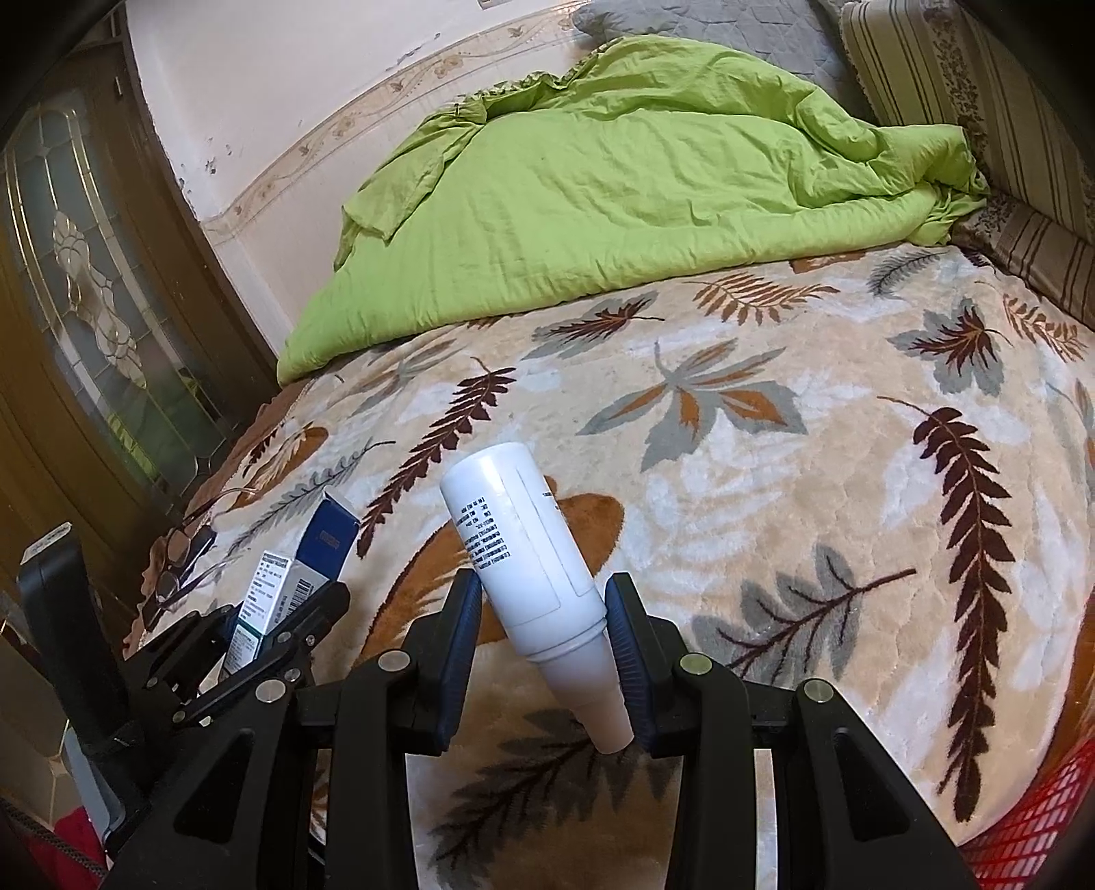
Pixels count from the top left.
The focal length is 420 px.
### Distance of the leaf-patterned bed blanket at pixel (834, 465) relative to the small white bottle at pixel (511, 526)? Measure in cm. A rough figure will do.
19 centimetres.

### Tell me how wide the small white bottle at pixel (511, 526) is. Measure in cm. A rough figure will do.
3 centimetres.

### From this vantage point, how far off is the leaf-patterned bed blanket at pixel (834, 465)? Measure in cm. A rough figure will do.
19 centimetres.

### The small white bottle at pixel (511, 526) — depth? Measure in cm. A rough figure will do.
11 centimetres.

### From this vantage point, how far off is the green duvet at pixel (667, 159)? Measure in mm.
477 millimetres.

